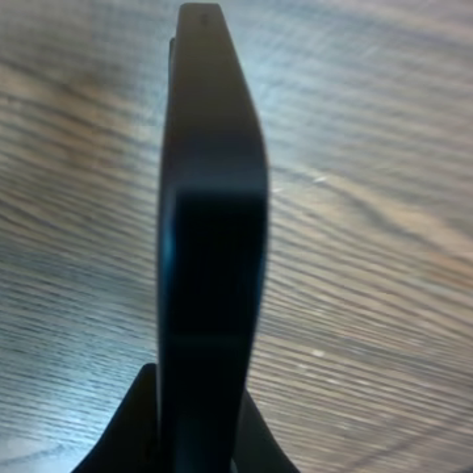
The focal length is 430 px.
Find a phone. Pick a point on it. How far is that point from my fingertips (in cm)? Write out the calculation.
Where the fingertips would meet: pixel (172, 388), depth ≈ 9.5 cm
Phone: pixel (212, 224), depth ≈ 4.6 cm
Ahead = object depth − fingertip depth = 4.6 − 9.5 = -4.9 cm
Right of the fingertips ≈ 0.5 cm
Down from the fingertips ≈ -3.5 cm
Straight-line distance = √(ahead² + right² + down²) = √((-4.9)² + 0.5² + (-3.5)²) = 6.0 cm
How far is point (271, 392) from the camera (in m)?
0.216
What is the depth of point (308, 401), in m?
0.221
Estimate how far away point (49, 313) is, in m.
0.189
